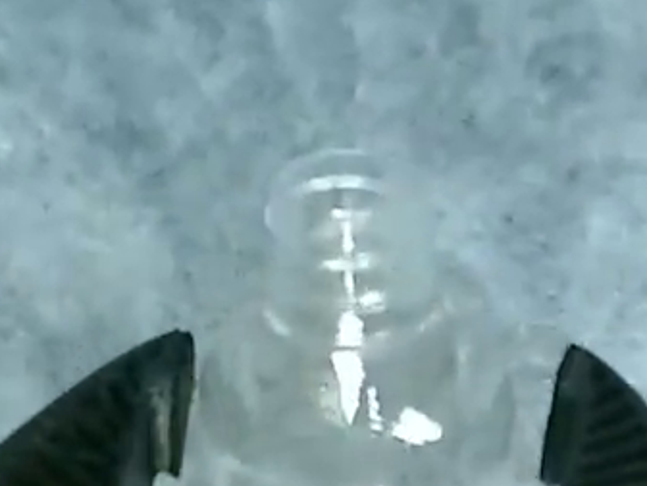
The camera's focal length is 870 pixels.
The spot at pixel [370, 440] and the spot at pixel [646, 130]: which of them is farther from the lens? spot at pixel [370, 440]
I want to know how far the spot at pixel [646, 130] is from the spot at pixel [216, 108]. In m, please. 0.058
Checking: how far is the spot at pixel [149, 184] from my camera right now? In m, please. 0.127
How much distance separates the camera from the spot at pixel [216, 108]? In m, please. 0.120
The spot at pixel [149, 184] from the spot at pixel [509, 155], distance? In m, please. 0.052
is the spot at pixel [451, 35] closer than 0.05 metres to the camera No.
